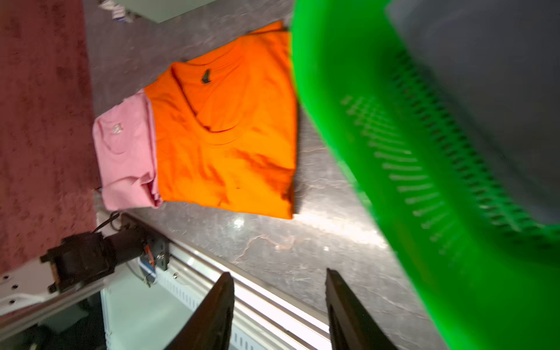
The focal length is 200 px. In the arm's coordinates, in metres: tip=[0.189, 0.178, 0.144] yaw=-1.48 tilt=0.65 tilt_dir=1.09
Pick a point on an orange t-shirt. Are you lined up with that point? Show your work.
Orange t-shirt: pixel (231, 136)
Where the gripper would land if lowered straight down: (347, 208)
Error right in the image ~ -0.151 m
Error up in the image ~ 0.073 m
Image right, in the arm's axes = (cos(yaw), sin(yaw)) = (cos(-1.48), sin(-1.48)) = (0.091, -0.996)
Image up, in the arm's axes = (-sin(yaw), cos(yaw)) = (0.996, 0.091)
Move = error right * image right + error up * image up = -0.151 * (0.091, -0.996) + 0.073 * (0.996, 0.091) = (0.059, 0.157) m
New position = tip + move = (0.189, 0.178) + (0.059, 0.157) = (0.248, 0.335) m
Length of the move = sqrt(0.059**2 + 0.157**2) = 0.168 m
Lined up (within 0.02 m)? 0.168 >= 0.02, so no
